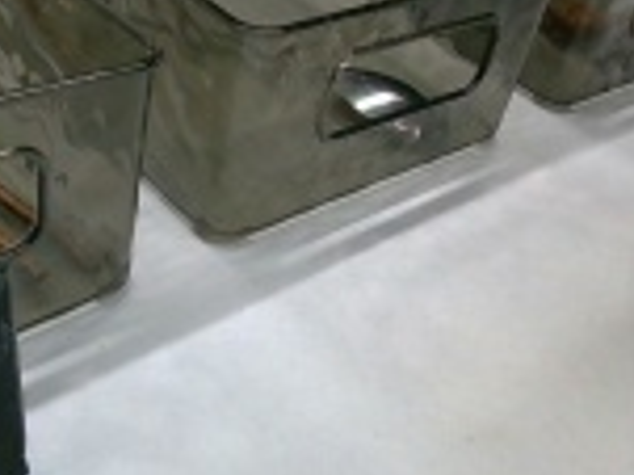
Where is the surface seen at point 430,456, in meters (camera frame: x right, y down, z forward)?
(0.030, 0.058, 0.241)

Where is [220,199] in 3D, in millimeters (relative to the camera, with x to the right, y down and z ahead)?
(-30, -12, 279)

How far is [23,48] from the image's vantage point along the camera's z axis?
0.886 feet

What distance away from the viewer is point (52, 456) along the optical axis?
0.712 feet

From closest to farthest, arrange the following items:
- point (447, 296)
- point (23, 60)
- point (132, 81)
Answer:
1. point (132, 81)
2. point (23, 60)
3. point (447, 296)

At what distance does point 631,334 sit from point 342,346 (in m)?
0.10

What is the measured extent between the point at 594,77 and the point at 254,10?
0.513 ft

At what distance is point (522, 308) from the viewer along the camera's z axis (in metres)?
0.30

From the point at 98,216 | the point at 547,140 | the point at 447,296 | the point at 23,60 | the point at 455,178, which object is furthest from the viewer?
the point at 547,140

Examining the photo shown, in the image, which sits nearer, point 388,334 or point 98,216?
point 98,216

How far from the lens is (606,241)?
13.25 inches

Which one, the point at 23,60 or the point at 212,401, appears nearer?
the point at 212,401

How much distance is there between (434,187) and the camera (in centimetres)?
34.2

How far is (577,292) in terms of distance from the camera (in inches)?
12.17

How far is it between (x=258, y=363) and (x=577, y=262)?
0.13 meters

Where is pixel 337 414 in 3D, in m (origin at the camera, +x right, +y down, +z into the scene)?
(0.006, 0.048, 0.246)

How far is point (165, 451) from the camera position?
0.23m

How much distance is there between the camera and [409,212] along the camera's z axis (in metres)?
0.33

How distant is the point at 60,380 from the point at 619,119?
0.28 m

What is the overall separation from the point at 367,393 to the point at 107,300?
0.08 m

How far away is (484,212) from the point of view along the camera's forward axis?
0.34m

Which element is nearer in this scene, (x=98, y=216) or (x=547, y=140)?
(x=98, y=216)

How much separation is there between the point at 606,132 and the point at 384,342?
186mm
